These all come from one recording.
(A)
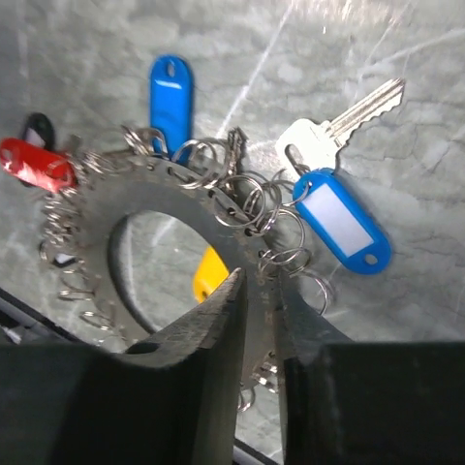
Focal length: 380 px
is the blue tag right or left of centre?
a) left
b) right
b)
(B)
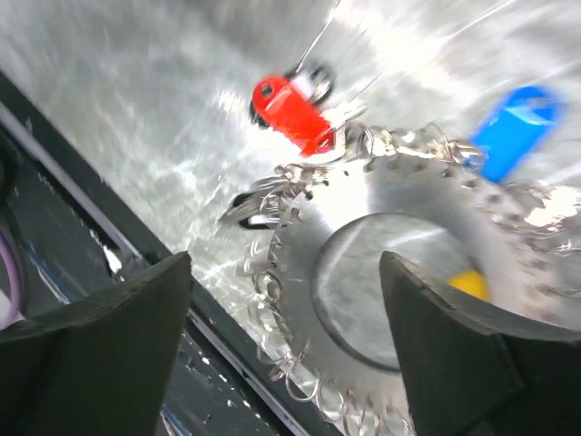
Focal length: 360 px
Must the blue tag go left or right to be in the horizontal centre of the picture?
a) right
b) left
b)
